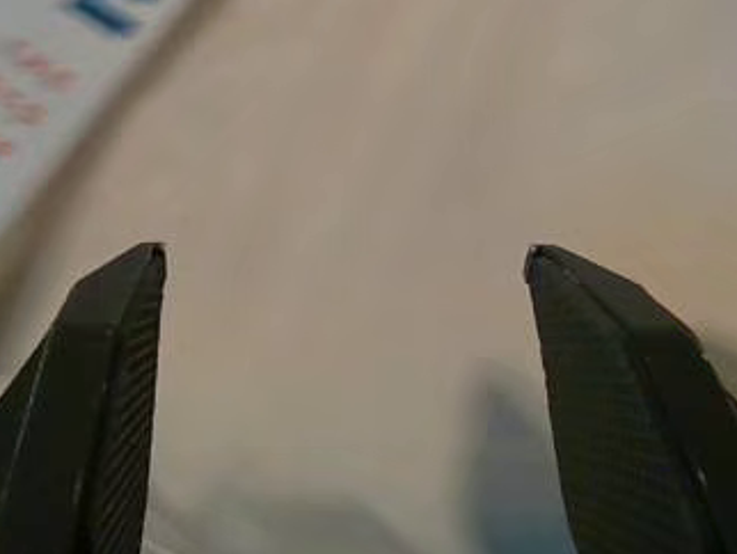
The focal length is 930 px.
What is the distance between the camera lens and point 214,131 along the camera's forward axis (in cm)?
25.9

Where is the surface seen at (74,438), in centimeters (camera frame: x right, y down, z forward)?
(-2.4, 1.3, 7.5)

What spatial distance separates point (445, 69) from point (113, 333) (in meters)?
0.14

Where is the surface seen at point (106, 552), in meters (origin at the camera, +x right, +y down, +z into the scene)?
(-0.021, 0.022, 0.076)

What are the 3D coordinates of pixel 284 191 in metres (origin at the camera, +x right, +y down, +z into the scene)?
(-0.021, -0.021, 0.224)

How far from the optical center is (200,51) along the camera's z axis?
0.28 meters

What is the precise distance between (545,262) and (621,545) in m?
0.04

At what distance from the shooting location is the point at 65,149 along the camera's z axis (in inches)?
11.35

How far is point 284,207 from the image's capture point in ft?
0.73

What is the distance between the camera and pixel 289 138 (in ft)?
0.77

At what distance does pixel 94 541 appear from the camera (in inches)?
2.86

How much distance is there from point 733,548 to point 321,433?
12.6 centimetres

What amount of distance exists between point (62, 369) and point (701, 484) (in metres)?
0.05

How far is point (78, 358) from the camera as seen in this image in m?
0.08

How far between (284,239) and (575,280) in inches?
4.69

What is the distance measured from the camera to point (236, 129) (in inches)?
9.92

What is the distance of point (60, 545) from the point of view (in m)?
0.07
